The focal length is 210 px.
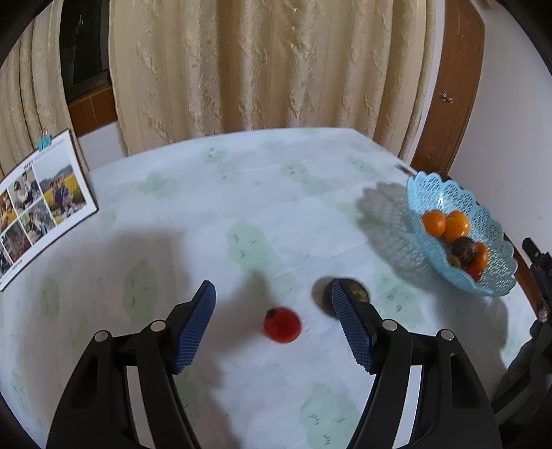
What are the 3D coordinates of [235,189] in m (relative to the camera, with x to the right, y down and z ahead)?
(-0.053, -0.054, 0.289)

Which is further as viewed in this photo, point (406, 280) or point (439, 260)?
point (406, 280)

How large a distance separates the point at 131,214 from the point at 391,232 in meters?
0.349

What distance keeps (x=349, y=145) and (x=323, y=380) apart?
17.14 inches

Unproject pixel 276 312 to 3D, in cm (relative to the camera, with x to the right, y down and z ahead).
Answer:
(0.2, 6.3, 15.1)

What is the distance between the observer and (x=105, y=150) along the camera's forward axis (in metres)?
0.486

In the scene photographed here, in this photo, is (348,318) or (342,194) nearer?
(348,318)

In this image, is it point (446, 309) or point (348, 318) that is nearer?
point (348, 318)

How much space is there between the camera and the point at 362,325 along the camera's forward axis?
0.074 m

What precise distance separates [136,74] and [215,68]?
0.233 meters

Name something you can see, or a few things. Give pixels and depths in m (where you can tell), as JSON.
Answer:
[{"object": "dark round fruit", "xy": [359, 294]}, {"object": "bench", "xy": [207, 214], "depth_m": 0.251}, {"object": "small red fruit", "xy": [282, 325], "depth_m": 0.144}, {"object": "blue basket", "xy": [497, 276]}]

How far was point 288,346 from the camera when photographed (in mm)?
151

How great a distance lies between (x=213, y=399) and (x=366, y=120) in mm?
924

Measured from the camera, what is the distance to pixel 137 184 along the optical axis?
0.293m

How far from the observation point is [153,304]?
166mm

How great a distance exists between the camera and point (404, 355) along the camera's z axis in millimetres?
53

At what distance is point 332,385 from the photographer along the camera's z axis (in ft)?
0.416

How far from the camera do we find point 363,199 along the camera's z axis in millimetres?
289
